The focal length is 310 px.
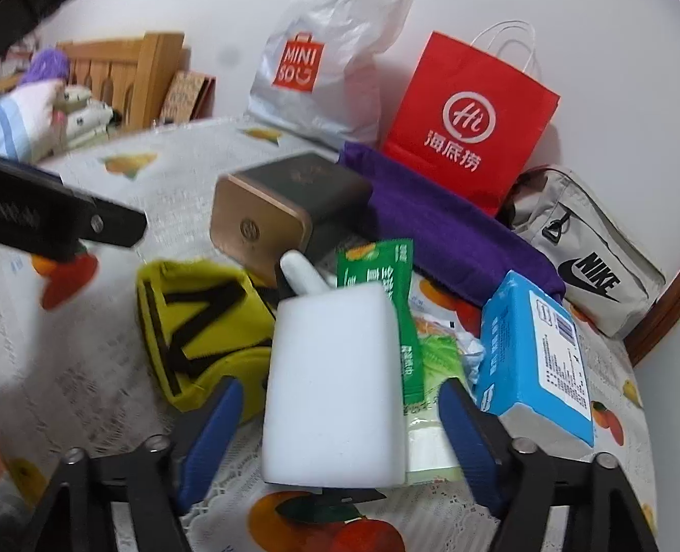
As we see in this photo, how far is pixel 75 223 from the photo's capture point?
80 mm

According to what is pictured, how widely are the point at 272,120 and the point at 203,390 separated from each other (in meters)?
0.514

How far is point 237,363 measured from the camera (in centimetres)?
13.3

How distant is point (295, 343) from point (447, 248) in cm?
21.0

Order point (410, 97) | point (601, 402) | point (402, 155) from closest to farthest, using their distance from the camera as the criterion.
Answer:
point (601, 402) < point (410, 97) < point (402, 155)

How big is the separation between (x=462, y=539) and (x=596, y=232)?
49.0 centimetres

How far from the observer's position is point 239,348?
15.9 centimetres

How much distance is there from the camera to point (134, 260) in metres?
0.191

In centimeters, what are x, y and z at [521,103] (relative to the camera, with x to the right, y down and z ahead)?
(27.6, -27.2, 37.0)

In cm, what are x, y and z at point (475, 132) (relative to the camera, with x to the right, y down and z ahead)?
(21.2, -23.0, 42.7)

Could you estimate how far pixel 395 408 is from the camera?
10.4cm

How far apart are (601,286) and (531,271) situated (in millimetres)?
155

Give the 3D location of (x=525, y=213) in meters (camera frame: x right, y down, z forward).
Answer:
(0.314, -0.112, 0.460)

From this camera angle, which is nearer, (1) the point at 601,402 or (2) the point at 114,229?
(2) the point at 114,229

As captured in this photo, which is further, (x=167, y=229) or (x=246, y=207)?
(x=167, y=229)

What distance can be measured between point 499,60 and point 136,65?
99.6 cm

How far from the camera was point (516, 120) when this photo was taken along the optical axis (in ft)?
1.269

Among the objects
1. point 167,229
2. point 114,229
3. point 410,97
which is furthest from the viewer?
point 410,97

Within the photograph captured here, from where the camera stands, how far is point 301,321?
12.9cm

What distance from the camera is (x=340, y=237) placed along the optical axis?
0.901ft

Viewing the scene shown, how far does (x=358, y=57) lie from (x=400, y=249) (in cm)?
37.0

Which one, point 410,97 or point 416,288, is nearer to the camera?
point 416,288

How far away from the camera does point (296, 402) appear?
0.108m
